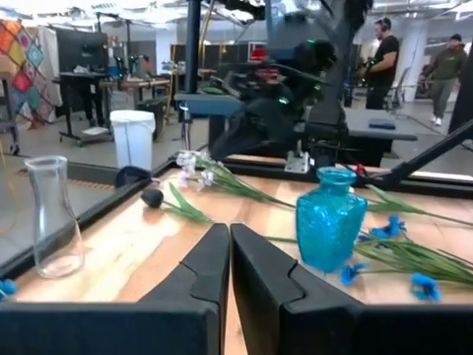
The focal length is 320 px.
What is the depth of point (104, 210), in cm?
56.0
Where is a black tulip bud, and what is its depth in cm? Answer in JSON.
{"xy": [153, 193], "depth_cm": 58.6}
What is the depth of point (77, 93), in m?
4.700
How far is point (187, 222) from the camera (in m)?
0.538
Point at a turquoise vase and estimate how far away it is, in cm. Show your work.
Position in the image: (330, 208)
Endpoints: (311, 265), (344, 169)
Span in pixels = √((344 − 311)² + (265 − 169)²) = 102 px
Actual span ≈ 13.0 cm
Depth = focal length × actual span ÷ span in pixels = 320 × 13.0 ÷ 102 = 40.8 cm
